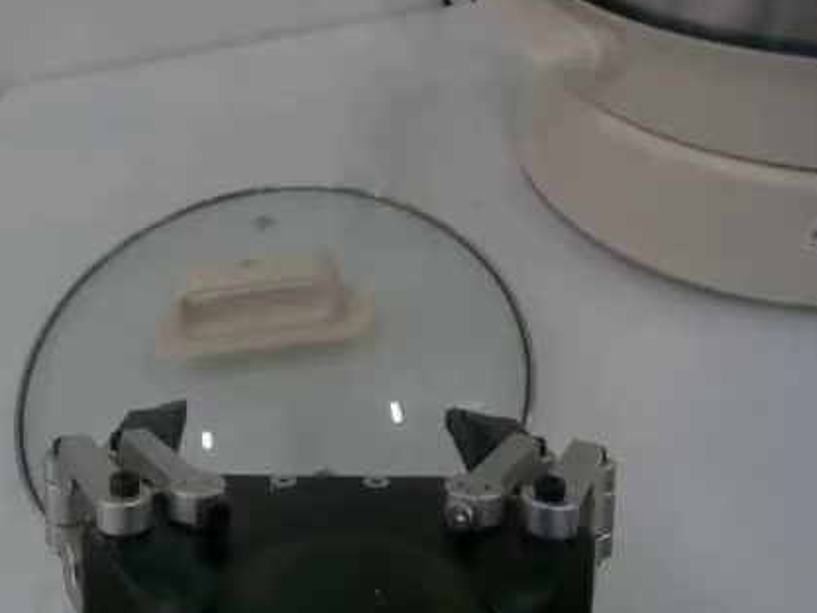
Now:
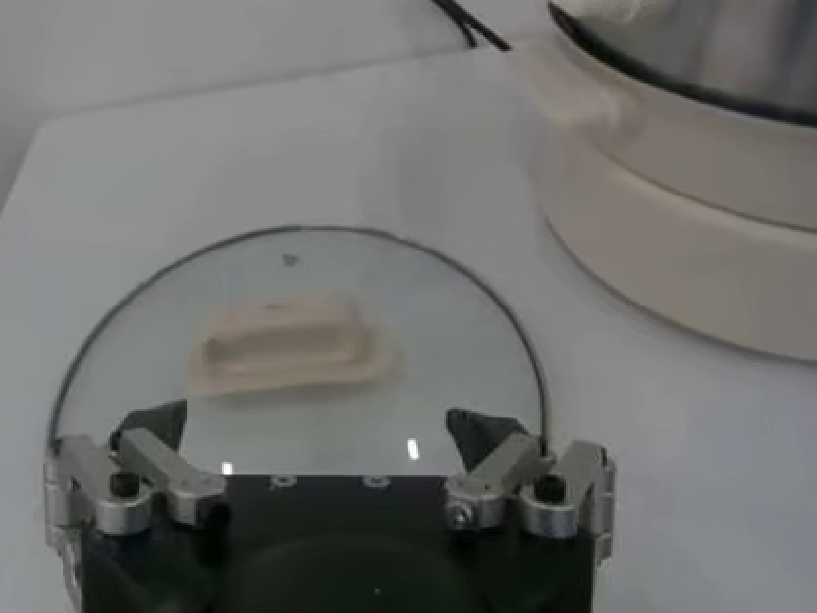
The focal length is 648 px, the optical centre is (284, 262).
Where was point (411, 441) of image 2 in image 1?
[394, 404]
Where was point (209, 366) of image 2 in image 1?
[182, 327]
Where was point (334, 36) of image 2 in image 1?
out of view
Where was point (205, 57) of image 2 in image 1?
[170, 19]
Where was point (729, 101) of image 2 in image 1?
[715, 33]
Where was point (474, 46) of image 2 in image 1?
[449, 3]
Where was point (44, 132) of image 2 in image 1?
[4, 100]
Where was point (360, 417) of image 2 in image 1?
[340, 378]
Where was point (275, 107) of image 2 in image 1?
[245, 68]
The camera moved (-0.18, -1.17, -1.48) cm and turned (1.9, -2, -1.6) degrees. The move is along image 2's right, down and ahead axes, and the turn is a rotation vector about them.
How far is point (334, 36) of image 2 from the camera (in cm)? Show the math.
Match in image 1: out of view, so can't triangulate
Depth by eye: about 63.8 cm
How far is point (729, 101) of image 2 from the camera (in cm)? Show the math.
Match in image 1: (715, 33)
Lens distortion: small
Without the rotation = (715, 33) rotated by (-1.9, 2, 1.6) degrees = (750, 64)
Parallax in y = 64 - 101 = -37 px
Pixels from centre = 64 - 262 = -198 px
Depth = (focal length * move down - pixels from centre * move ahead) / parallax = (648 * (-1.17) - (-198) * (-1.48)) / (-37) = (-758.16 - 293.04) / (-37) = -1051.2 / (-37) = 28.4 cm
